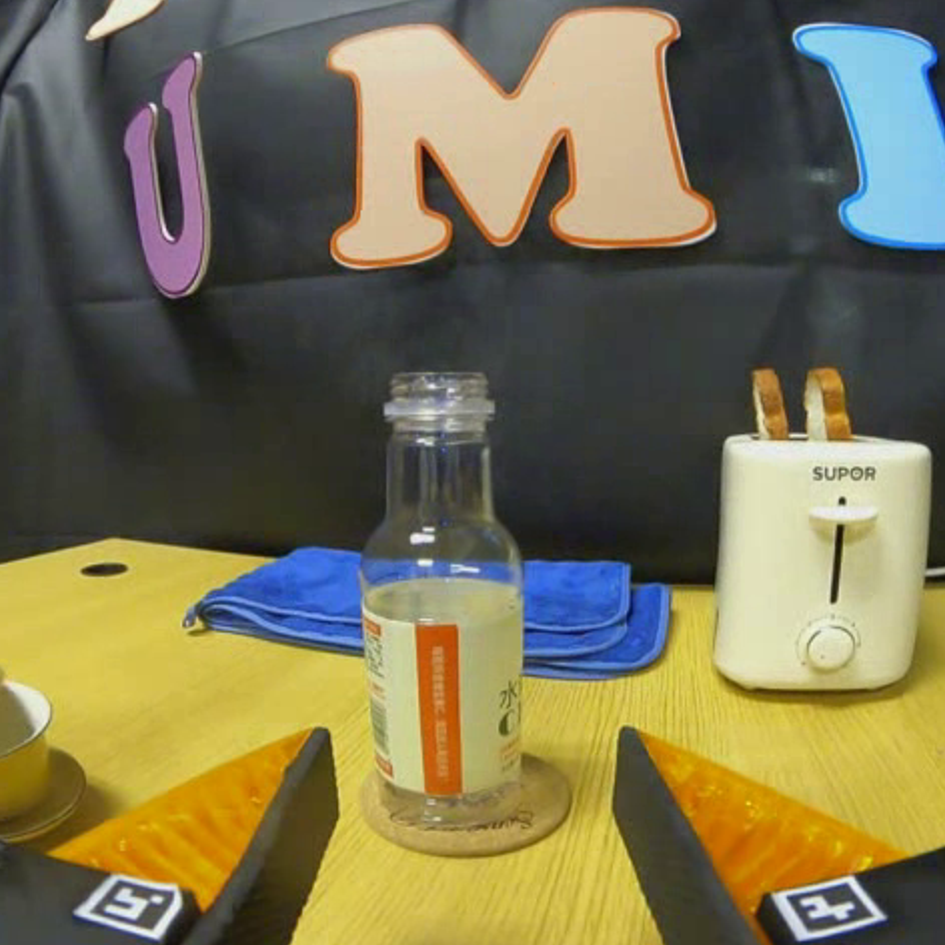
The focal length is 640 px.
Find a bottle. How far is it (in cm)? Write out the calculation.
Position in the image: (439, 577)
Edge pixels: (361, 599), (521, 599)
Apparent size = 521 - 361 = 160 px
True size: about 5.2 cm
Depth = focal length * true size / apparent size = 640 * 5.2 / 160 = 20.8 cm
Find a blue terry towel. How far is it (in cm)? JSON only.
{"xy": [289, 603], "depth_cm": 46.2}
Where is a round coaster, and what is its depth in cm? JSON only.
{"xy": [529, 823], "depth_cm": 21.3}
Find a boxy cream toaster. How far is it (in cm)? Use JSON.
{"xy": [831, 487], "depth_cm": 29.1}
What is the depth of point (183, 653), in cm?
39.7
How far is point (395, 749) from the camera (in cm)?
20.2
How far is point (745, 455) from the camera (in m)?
0.327
